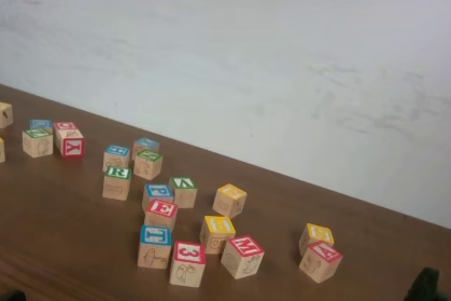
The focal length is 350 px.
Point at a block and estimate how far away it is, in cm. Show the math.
Location: (188, 261)
Edge pixels: (185, 285), (190, 243)
Apparent span = √((190 - 185)² + (285 - 243)²) = 42 px
Physical span ≈ 4.0 cm
Distance = focal length × physical span / apparent span = 350 × 4.0 / 42 = 33.3 cm
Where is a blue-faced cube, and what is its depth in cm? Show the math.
Location: (116, 153)
Edge pixels: (103, 157), (129, 159)
Apparent span = √((129 - 103)² + (159 - 157)²) = 26 px
Physical span ≈ 3.6 cm
Distance = focal length × physical span / apparent span = 350 × 3.6 / 26 = 48.5 cm
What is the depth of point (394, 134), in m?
0.55
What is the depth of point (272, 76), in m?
0.56
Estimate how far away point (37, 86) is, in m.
0.70
